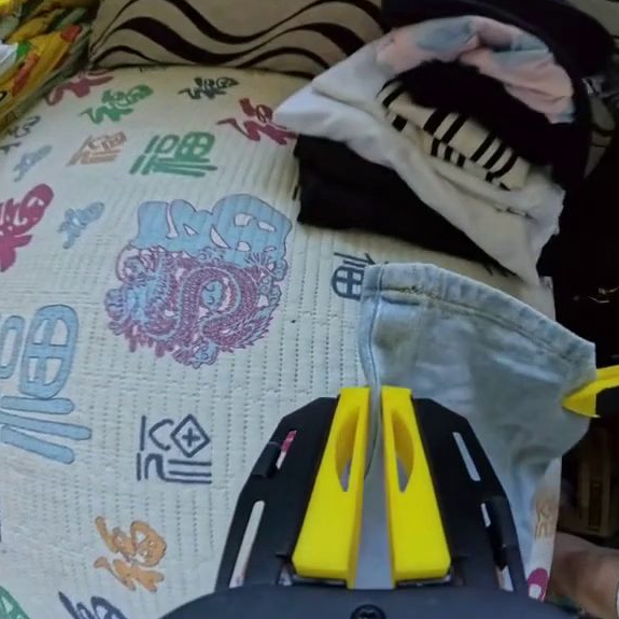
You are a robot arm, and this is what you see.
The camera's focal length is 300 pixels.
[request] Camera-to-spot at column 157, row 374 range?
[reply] Approx. 22.4 cm.
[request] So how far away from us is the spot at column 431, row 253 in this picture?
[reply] Approx. 32.4 cm.
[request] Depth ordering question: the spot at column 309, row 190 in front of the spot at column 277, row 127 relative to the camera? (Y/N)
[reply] Y.
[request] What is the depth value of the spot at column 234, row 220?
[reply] Approx. 29.4 cm.
